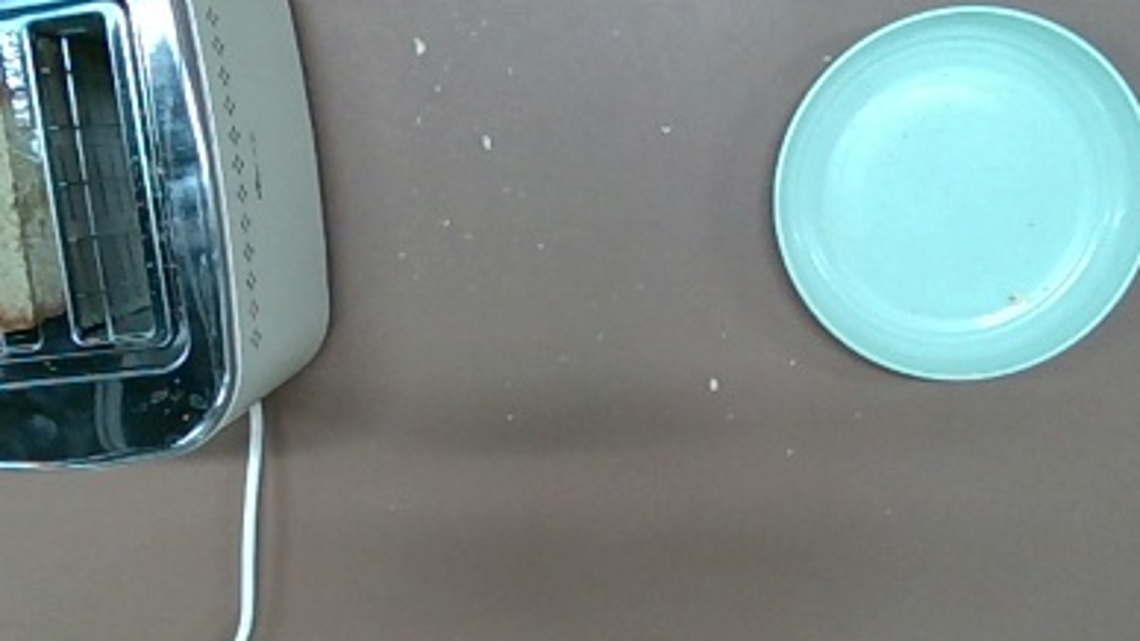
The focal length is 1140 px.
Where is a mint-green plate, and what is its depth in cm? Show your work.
Position in the image: (968, 189)
Edge pixels: (966, 7), (966, 380)
Size in pixels = 380 - 7 = 373 px
True size ≈ 19.9 cm
Distance = focal length · true size / size in pixels = 1140 · 19.9 / 373 = 60.8 cm
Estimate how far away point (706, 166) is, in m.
0.633
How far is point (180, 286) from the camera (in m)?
0.483
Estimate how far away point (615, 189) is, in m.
0.639
